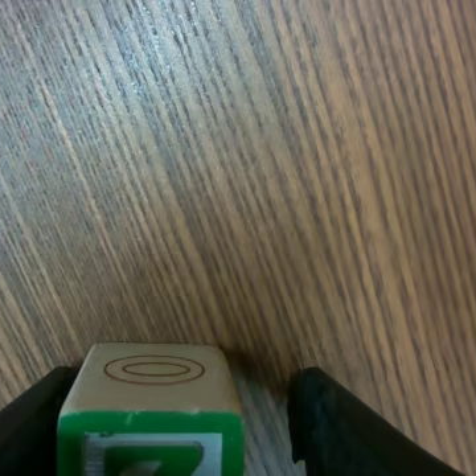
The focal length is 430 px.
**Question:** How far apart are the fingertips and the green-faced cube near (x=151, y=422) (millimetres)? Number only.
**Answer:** 28

